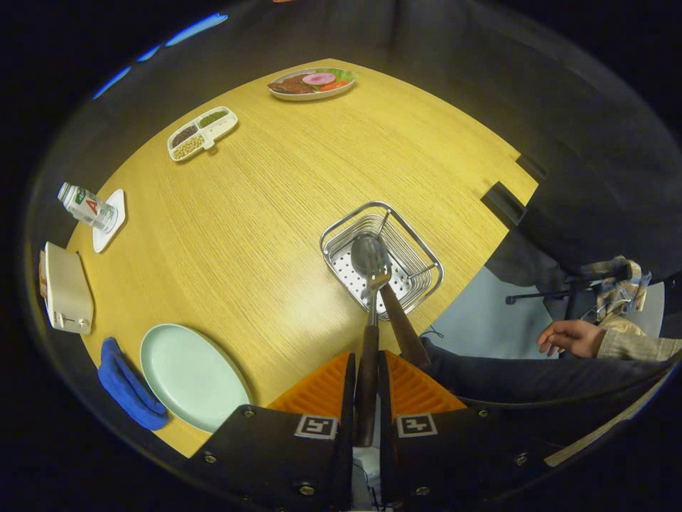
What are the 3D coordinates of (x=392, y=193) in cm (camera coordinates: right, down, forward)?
(7.3, -10.5, 32.4)

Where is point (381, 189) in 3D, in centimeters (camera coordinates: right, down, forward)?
(5.8, -11.3, 32.7)

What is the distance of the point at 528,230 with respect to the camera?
105.7 cm

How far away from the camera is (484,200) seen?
311 millimetres

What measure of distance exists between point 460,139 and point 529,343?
1.449 metres

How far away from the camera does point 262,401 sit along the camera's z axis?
0.766 feet

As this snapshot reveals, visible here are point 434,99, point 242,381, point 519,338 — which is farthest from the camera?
point 519,338

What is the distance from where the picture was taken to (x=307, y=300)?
0.911 ft

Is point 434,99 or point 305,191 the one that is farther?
point 434,99

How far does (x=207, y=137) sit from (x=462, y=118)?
570mm

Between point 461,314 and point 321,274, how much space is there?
3.713 feet

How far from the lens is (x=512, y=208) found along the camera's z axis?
11.68 inches

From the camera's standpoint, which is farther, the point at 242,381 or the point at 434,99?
the point at 434,99

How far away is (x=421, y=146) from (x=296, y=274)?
1.072ft

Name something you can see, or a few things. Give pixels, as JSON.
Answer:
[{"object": "wire holder", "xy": [423, 281]}]

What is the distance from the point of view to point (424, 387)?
8.7cm

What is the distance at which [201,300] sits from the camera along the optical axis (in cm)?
28.1

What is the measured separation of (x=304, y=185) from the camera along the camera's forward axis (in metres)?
0.336
